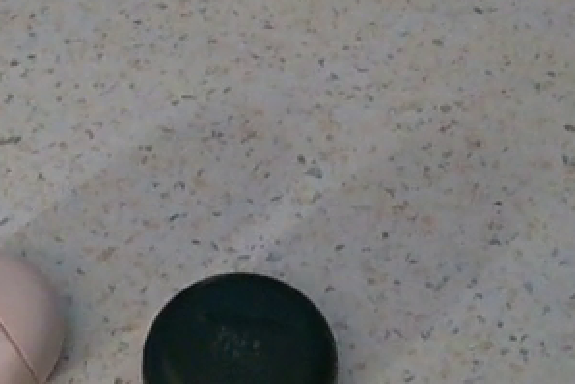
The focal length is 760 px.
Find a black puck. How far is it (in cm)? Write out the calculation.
Pixel: (240, 352)
Edges: (143, 365), (336, 365)
Size in pixels = 336 − 143 = 193 px
True size ≈ 4.7 cm
Depth = focal length × true size ÷ size in pixels = 760 × 4.7 ÷ 193 = 18.5 cm
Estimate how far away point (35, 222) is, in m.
0.231
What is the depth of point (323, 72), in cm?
27.2
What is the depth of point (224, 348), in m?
0.184
